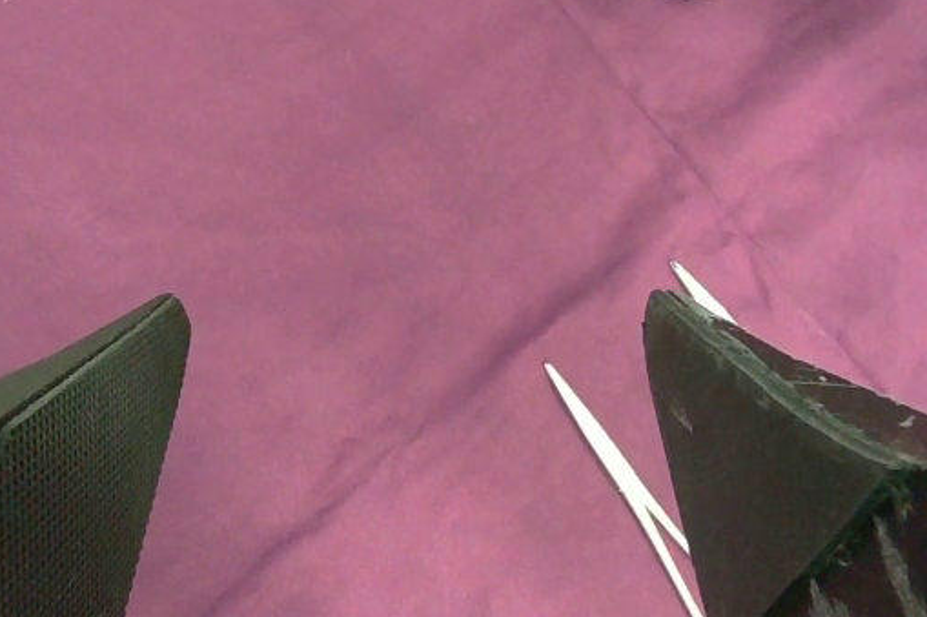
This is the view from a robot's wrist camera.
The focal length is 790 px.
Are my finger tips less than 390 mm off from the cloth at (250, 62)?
Yes.
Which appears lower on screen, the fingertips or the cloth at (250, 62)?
The fingertips.
